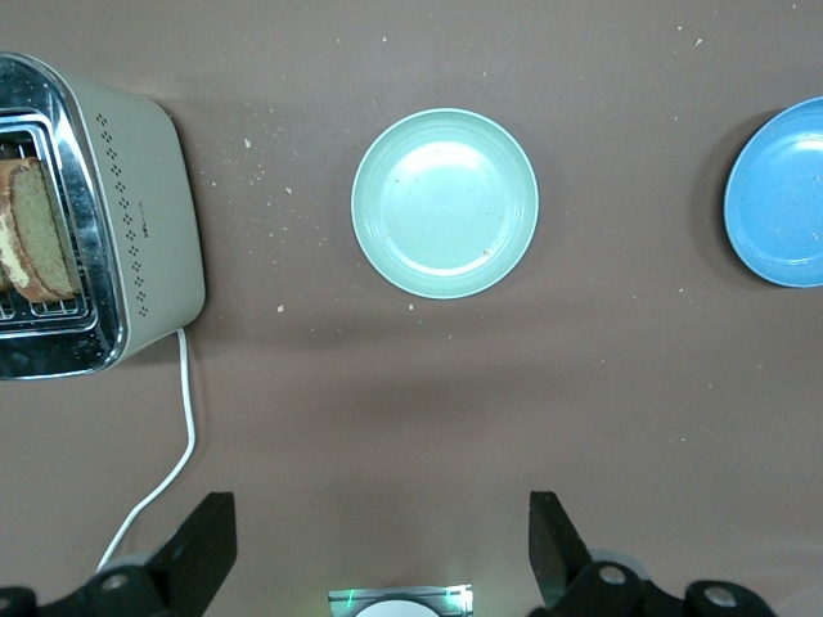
> How should the gripper move laterally to back off from the bread slice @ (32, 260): to the right or to the left?
right
> In a straight line, is the toaster more than 17 centimeters from where the gripper's fingertips are? Reply YES or NO.
YES
> In this photo, would you say the bread slice is down or up from the toaster?
down
